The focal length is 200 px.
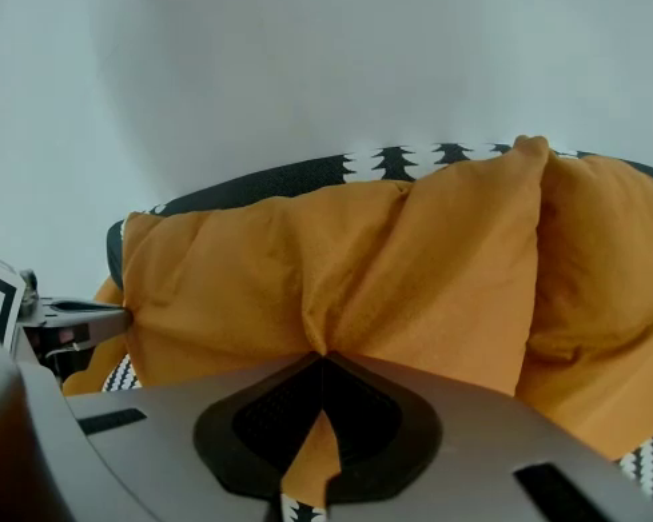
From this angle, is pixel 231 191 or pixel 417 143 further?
pixel 231 191

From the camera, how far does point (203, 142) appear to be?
21.4 cm

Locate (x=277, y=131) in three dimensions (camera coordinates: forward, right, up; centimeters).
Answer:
(19.0, -5.4, 13.9)

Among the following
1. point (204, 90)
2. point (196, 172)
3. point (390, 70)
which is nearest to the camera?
point (390, 70)

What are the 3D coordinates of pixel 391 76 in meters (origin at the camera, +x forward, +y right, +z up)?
(0.129, 0.056, 0.158)

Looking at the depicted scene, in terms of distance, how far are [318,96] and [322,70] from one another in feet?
0.082

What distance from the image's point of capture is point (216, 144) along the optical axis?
0.702ft

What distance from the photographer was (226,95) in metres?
0.167

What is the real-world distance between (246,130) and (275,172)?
6.1 cm

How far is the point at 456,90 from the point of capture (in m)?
0.121

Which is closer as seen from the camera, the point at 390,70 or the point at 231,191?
the point at 390,70

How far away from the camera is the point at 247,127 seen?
0.192 m

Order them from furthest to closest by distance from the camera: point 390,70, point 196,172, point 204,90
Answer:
point 196,172 > point 204,90 > point 390,70

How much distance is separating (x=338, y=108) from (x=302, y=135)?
0.047 metres

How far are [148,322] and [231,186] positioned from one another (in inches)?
7.29

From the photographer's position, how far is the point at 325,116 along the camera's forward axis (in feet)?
0.553

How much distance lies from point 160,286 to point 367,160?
0.233 m

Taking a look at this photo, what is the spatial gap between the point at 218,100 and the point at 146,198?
0.953 feet

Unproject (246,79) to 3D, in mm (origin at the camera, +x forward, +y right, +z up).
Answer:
(152, -83, 183)

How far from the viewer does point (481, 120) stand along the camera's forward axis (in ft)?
0.432

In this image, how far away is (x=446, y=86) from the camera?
121 mm

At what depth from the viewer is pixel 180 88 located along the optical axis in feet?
0.535

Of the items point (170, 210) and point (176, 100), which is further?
point (170, 210)
